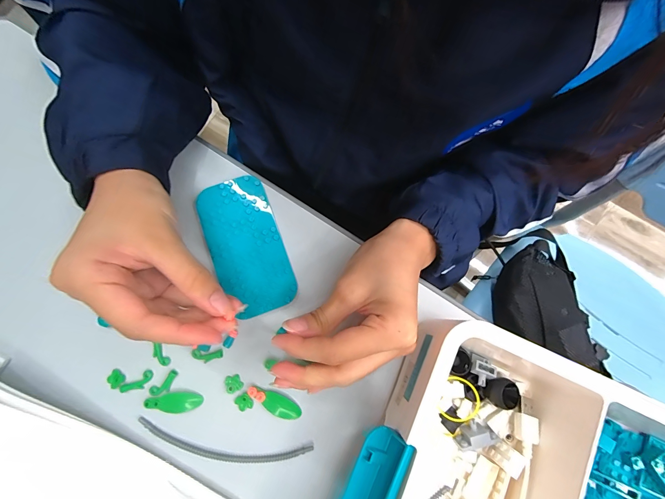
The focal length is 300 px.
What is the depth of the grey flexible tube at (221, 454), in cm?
24.6
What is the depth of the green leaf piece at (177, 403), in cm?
25.0
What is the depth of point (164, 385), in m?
0.250
